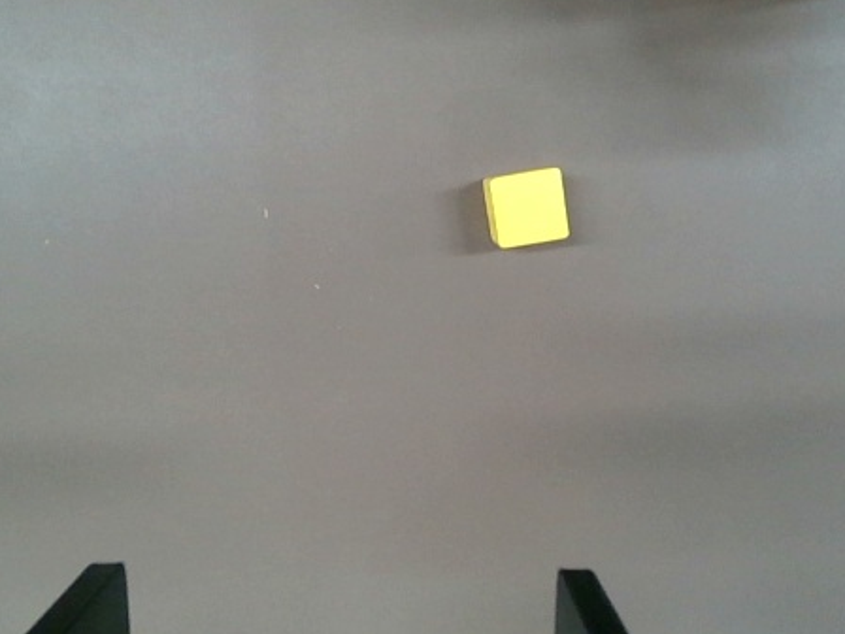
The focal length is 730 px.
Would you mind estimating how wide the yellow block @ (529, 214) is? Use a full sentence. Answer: The width of the yellow block @ (529, 214) is 0.053 meters.
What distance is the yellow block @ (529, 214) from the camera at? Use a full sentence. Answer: The yellow block @ (529, 214) sits 0.508 meters from the camera.
